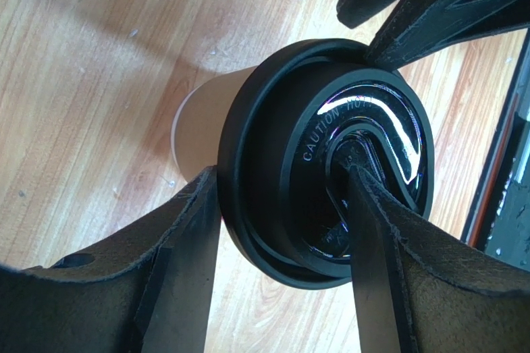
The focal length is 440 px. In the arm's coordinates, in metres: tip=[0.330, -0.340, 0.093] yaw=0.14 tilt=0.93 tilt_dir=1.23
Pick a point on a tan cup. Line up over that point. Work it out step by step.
Tan cup: pixel (200, 117)
Going straight down, the gripper lands at: (284, 181)
Gap right in the image ≈ -0.011 m
Gap up in the image ≈ 0.020 m
Image right, in the arm's axes = (cos(yaw), sin(yaw)) = (cos(0.14), sin(0.14)) = (0.990, 0.140)
Image up, in the arm's axes = (-sin(yaw), cos(yaw)) = (-0.140, 0.990)
Move = gap right × image right + gap up × image up = -0.011 × (0.990, 0.140) + 0.020 × (-0.140, 0.990) = (-0.014, 0.018) m
New position = tip + move = (0.330, -0.340) + (-0.014, 0.018) = (0.316, -0.322) m
Length of the move = √((-0.014)² + 0.018²) = 0.023 m
Already lined up (within 0.02 m)? 0.023 ≥ 0.02, so no
